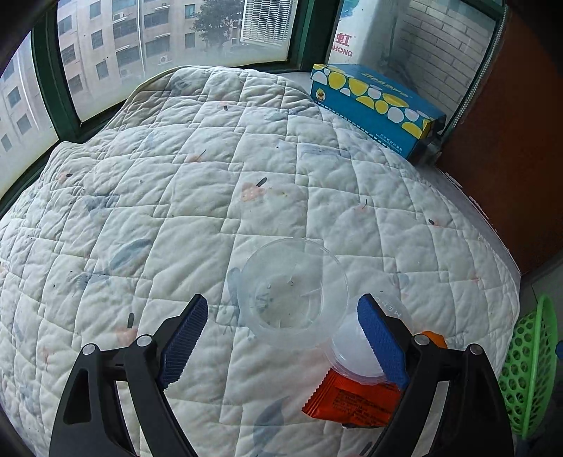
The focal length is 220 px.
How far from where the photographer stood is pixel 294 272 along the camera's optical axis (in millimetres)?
175

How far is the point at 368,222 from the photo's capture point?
21.1cm

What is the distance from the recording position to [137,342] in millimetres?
64

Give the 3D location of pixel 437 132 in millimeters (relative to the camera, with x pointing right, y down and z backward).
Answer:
(299, -203, -296)

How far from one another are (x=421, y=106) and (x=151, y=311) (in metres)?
0.442

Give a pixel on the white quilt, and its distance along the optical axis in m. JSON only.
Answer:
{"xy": [176, 211], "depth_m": 0.192}

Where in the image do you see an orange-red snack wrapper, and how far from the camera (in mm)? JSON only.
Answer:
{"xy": [352, 397], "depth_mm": 105}

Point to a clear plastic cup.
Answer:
(292,292)

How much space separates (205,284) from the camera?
0.161m

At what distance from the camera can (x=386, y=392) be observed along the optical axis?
0.105 metres

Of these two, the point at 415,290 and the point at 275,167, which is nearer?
the point at 415,290

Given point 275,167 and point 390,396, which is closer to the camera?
point 390,396

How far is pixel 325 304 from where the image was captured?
16.4 cm

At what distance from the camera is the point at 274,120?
0.286 meters

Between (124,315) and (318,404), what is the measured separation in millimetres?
160

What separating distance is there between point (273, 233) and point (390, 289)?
11.9 centimetres

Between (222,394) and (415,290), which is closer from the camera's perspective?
(222,394)

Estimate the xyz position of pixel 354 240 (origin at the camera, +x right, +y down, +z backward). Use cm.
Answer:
(6.9, 0.2, -19.7)

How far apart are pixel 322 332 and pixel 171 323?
0.113m

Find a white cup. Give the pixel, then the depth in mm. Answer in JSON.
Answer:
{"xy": [352, 355], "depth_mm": 121}

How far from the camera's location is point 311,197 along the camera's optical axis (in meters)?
0.217
